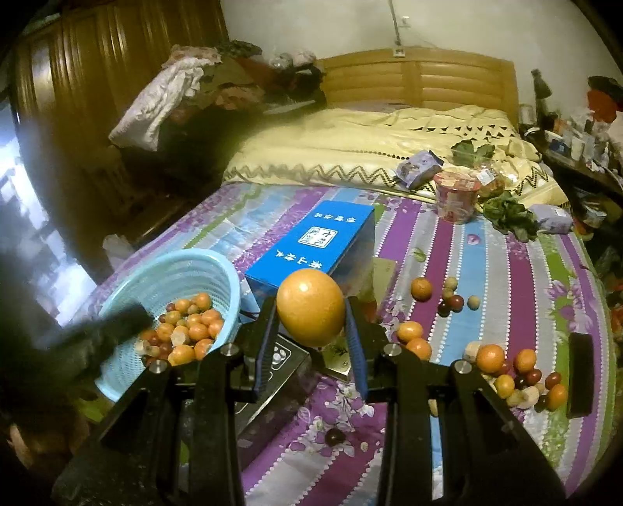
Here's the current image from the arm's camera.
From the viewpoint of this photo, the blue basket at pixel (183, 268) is 19 in away.
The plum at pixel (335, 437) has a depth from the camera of 10 in.
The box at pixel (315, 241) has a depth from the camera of 11 in.
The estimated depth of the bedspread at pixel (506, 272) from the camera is 15 in.
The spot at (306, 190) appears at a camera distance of 32 in.
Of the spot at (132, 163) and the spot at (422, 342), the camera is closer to the spot at (422, 342).
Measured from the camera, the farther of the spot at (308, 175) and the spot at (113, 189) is the spot at (113, 189).
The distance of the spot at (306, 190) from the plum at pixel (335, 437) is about 29 in.
